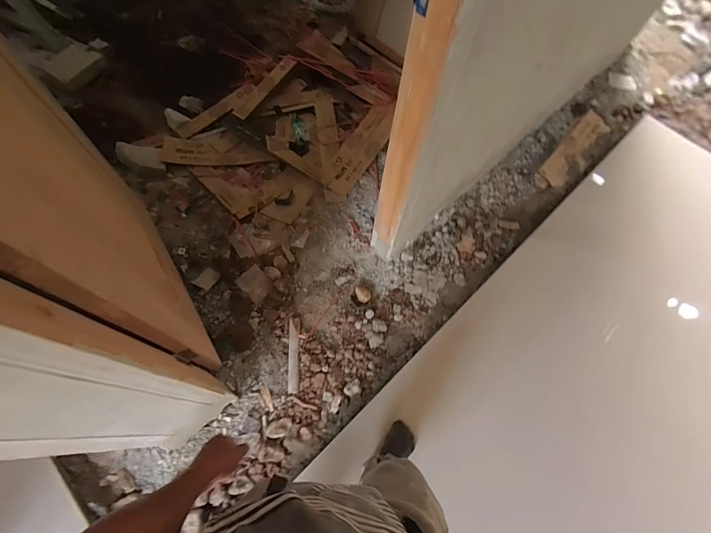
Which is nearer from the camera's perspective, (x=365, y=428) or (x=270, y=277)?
(x=365, y=428)

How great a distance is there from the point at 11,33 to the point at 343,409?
2.072m

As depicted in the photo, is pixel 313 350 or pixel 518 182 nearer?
pixel 313 350

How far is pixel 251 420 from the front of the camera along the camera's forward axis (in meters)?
1.258

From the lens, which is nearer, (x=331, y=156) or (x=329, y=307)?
(x=329, y=307)

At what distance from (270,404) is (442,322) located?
702mm

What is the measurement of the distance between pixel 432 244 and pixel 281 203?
68.3 cm

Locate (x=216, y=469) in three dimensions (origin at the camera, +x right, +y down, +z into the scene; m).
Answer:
(-0.209, 0.307, 0.552)

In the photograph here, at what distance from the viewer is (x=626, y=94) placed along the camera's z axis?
5.974 ft

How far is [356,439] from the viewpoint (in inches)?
48.79

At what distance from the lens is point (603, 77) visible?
1867 millimetres

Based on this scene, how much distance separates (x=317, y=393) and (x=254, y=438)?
25.1 cm

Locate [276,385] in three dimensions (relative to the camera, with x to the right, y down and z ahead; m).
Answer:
(-0.285, 0.429, 1.315)

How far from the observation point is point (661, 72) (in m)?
1.933

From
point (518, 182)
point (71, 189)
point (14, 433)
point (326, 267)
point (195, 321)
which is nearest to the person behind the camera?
point (14, 433)

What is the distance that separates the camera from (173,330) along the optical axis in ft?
3.487

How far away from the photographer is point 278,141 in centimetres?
168.5

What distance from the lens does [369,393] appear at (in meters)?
1.288

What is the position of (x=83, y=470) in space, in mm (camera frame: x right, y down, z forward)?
(-834, 627, 1122)

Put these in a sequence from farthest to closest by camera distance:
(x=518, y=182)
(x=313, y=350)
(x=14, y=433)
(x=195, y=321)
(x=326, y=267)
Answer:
(x=518, y=182)
(x=326, y=267)
(x=313, y=350)
(x=195, y=321)
(x=14, y=433)

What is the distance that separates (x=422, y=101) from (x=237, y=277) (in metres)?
0.984

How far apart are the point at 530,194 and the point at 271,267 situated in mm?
1182

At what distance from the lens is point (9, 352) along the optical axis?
17.24 inches
